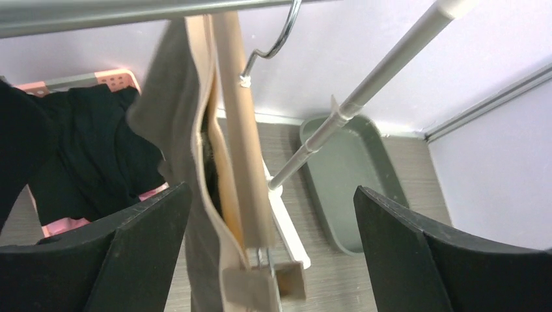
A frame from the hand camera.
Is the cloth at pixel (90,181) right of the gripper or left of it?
From the hand's current position, the cloth at pixel (90,181) is to the left.

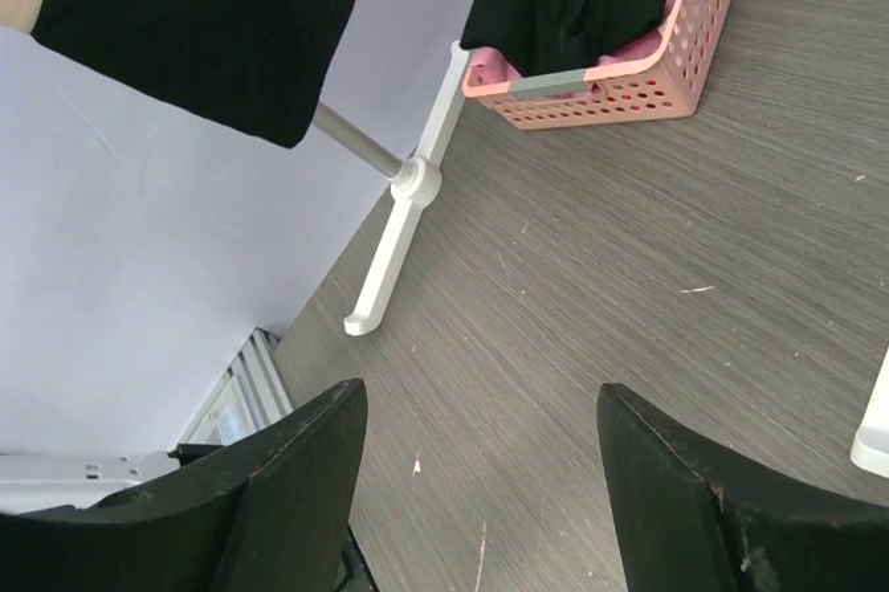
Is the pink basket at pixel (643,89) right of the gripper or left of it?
From the hand's current position, the pink basket at pixel (643,89) is to the right.

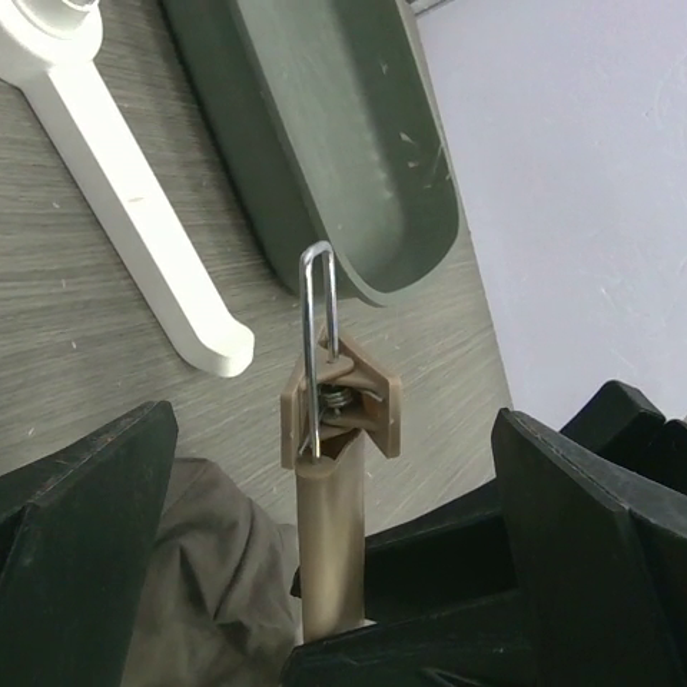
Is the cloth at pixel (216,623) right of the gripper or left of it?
From the hand's current position, the cloth at pixel (216,623) is to the left.

